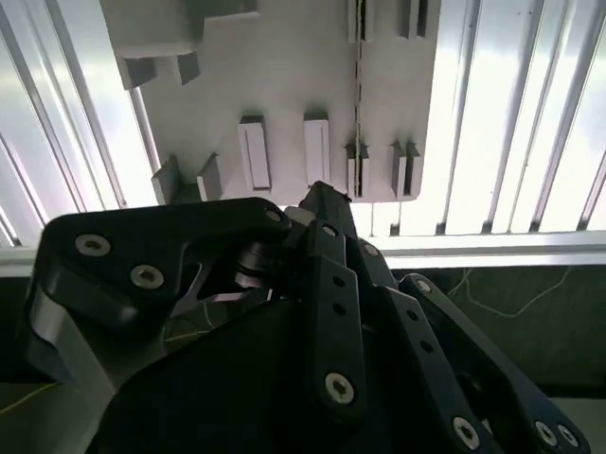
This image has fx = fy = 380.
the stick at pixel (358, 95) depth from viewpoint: 263mm
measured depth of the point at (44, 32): 260mm
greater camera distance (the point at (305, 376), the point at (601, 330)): The point at (601, 330)
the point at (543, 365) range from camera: 1482mm
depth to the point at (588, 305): 1312mm
